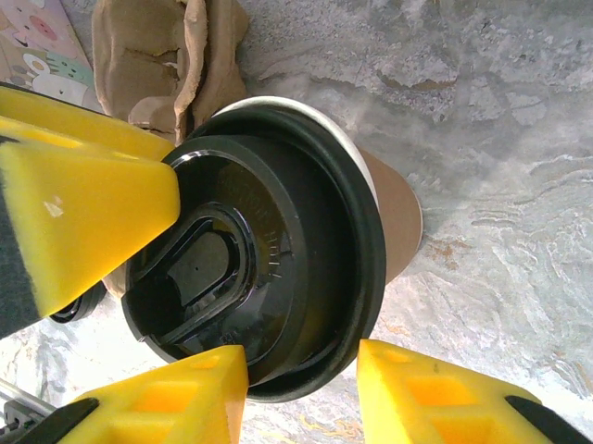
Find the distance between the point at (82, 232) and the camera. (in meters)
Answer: 0.074 m.
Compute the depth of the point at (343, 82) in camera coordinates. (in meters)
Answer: 0.199 m.
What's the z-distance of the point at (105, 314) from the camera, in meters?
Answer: 0.349 m.
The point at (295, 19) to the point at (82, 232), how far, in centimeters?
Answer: 19.2 cm.
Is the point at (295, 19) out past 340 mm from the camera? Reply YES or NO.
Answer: NO.
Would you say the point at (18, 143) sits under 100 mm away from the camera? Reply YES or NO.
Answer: YES.
